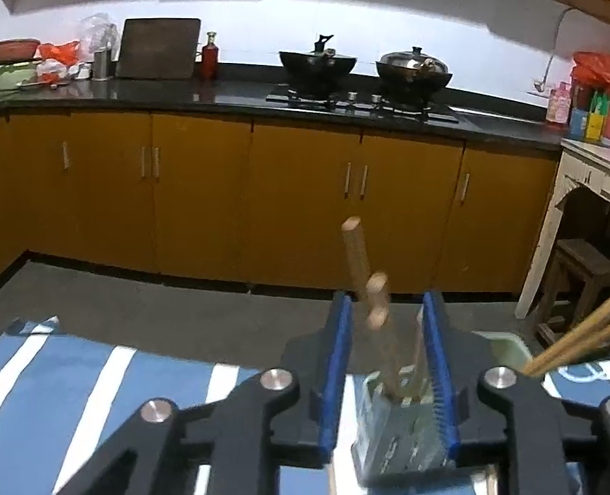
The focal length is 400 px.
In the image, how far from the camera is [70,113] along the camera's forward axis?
1.31 meters

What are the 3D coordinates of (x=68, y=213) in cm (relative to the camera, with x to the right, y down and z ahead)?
(-104.0, -11.3, 151.2)

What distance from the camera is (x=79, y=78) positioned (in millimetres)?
1680

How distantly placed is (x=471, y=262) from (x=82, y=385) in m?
1.51

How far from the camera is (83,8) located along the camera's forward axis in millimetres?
1608

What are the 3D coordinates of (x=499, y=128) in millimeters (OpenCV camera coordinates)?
(790, -490, 1447)

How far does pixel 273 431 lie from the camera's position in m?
0.07

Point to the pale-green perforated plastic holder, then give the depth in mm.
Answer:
[399, 439], 278 mm

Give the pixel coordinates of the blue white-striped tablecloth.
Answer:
(44, 399)

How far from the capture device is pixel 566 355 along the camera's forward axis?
0.24 meters

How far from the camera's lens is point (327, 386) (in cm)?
8.0

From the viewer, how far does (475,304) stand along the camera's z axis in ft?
5.41

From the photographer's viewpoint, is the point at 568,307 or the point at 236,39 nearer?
the point at 568,307

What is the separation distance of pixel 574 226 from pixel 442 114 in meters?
0.74

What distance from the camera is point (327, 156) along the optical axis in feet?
4.48

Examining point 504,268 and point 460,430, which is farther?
point 504,268

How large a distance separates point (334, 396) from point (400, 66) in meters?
1.56

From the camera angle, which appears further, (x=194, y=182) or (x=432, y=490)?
(x=194, y=182)

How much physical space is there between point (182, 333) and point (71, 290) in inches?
23.65
